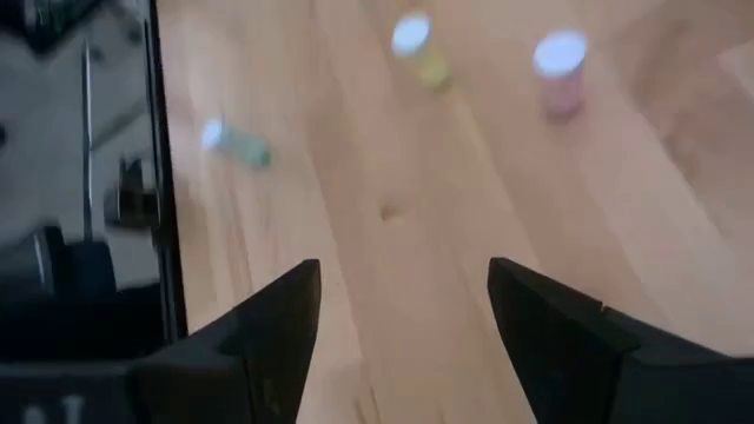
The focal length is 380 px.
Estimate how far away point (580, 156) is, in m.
0.247
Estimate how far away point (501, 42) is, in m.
0.289
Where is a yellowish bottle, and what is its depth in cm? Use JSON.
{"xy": [415, 48], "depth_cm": 25.1}
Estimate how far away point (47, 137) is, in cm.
249.3
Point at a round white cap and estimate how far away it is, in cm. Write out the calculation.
Location: (213, 133)
Opposite edges: (210, 148), (216, 119)
Size in the image = sqrt((216 - 210)**2 + (148 - 119)**2) = 30 px
Physical size ~ 2.6 cm
Distance = focal length * physical size / size in the image = 380 * 2.6 / 30 = 32.9 cm
